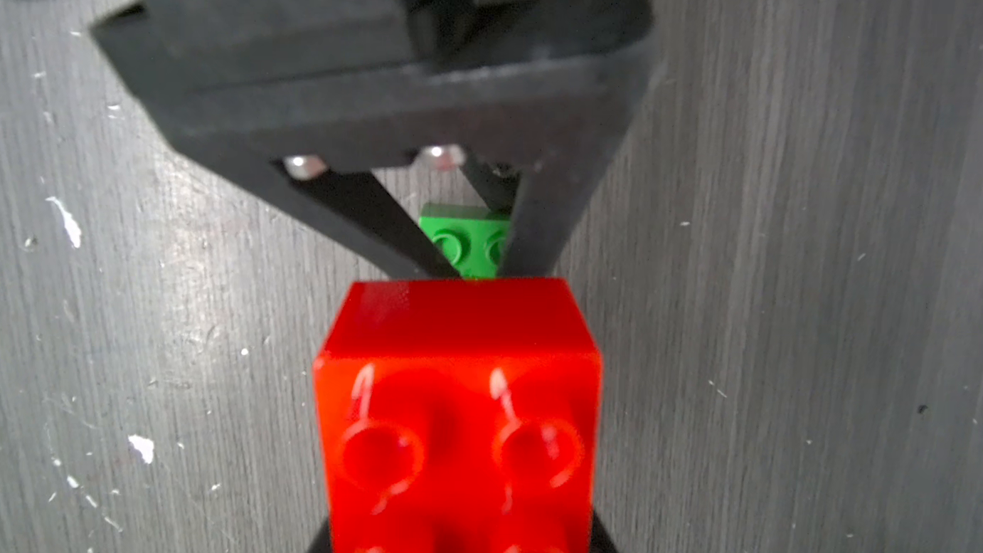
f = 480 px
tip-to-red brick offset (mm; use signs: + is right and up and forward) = [-3, 40, -22]
